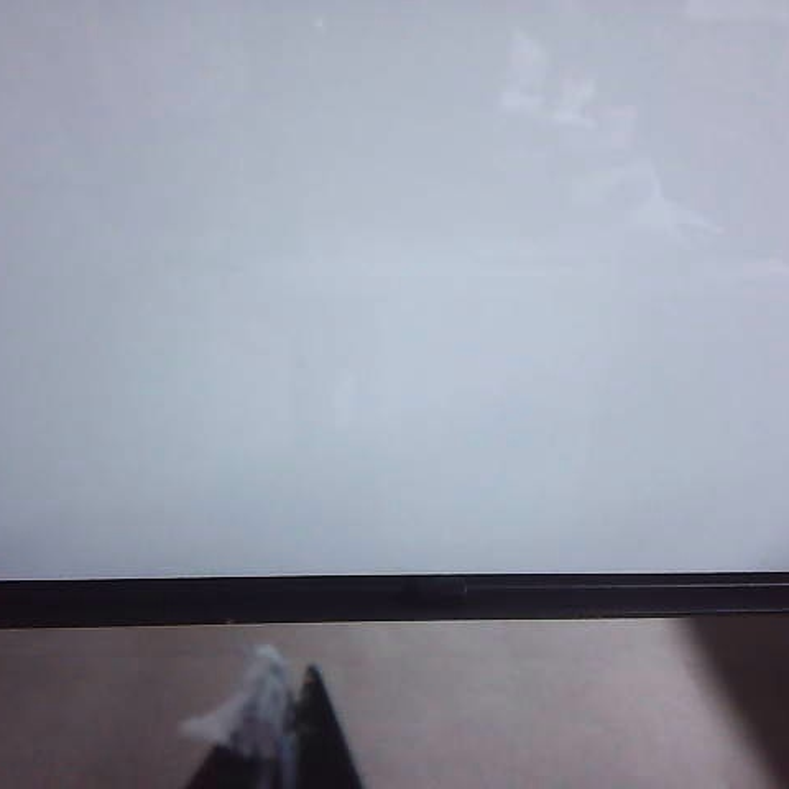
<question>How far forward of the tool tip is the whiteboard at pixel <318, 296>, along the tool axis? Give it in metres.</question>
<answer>0.304 m.</answer>
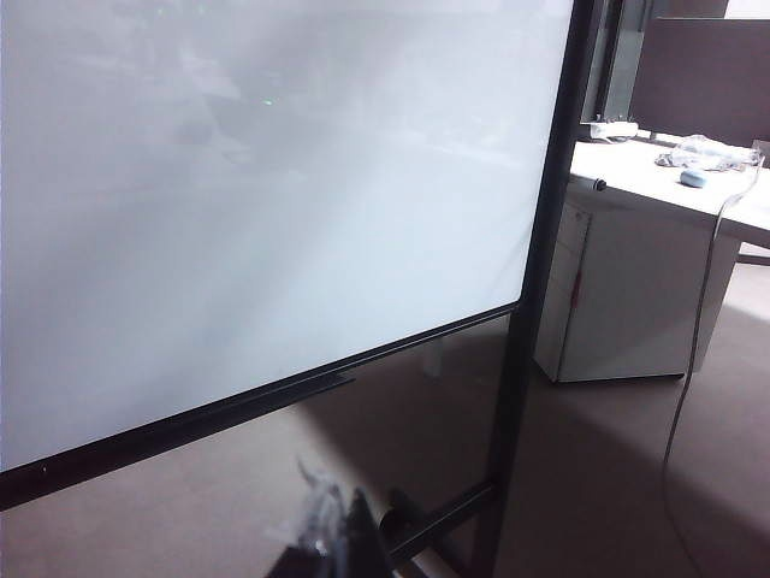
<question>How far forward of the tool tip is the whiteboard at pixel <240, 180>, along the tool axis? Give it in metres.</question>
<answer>0.362 m.</answer>
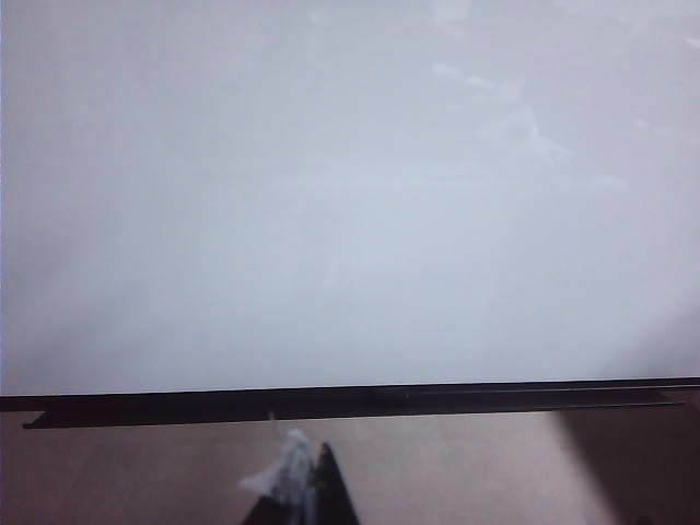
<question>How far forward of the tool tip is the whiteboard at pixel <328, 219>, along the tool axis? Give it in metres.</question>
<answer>0.303 m.</answer>
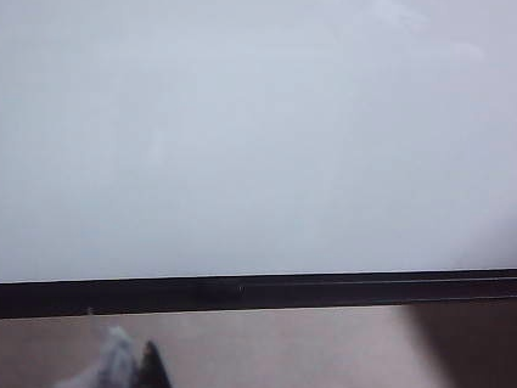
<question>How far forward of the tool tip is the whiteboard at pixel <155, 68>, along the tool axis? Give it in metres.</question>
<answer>0.304 m.</answer>
